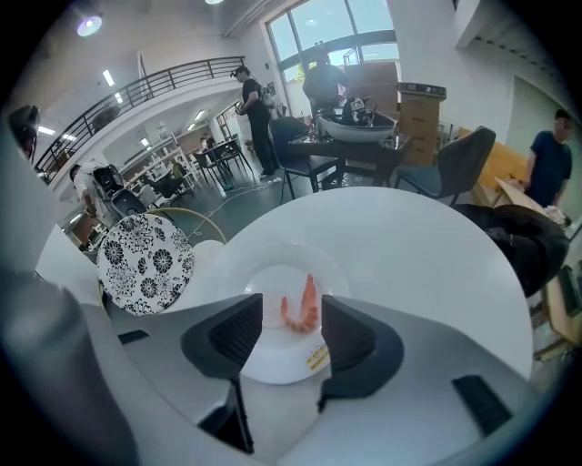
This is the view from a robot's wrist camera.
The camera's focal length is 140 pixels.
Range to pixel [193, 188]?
3106mm
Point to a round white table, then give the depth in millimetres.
[410, 246], 169mm
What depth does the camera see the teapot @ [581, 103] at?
The camera can't see the teapot from here.
